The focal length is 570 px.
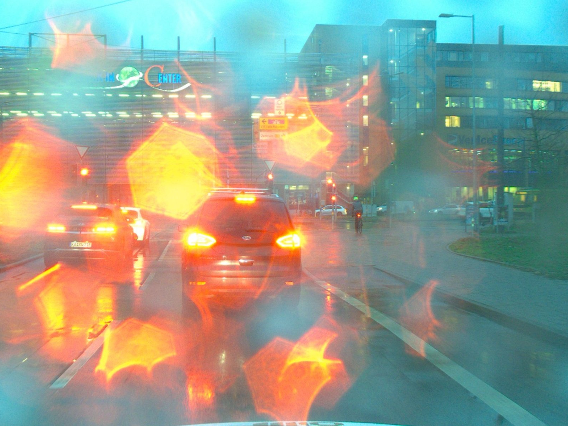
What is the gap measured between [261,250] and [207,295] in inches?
37.5

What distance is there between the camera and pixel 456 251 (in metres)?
16.7

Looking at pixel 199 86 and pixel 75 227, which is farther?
pixel 199 86

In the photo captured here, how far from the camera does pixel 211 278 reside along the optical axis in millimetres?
7995

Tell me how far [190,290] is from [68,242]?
6.92 meters

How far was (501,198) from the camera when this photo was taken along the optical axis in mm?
30851

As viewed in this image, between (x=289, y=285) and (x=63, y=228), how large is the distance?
7889mm

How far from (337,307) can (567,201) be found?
3774 mm

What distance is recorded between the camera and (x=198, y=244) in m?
8.10

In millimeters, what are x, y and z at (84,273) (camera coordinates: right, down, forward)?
(-4804, 1394, 13670)

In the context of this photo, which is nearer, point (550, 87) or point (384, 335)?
point (384, 335)

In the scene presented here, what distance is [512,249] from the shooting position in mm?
17719

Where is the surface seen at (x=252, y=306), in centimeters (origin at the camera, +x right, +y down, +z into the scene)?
(-44, 124, 799)

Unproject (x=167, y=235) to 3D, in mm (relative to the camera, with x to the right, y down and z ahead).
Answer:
(-1654, 309, 8107)

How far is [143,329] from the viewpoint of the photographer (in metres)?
7.53

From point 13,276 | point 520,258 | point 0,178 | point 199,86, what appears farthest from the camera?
point 0,178

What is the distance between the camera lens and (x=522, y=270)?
12.4m

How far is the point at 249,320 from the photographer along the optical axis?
7.97m

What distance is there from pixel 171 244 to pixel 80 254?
22.1 ft

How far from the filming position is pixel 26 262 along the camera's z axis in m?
14.9

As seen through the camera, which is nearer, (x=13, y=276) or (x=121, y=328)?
(x=121, y=328)

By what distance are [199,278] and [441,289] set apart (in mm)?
5005

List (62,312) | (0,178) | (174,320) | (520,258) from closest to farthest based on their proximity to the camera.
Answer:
(174,320) → (62,312) → (520,258) → (0,178)
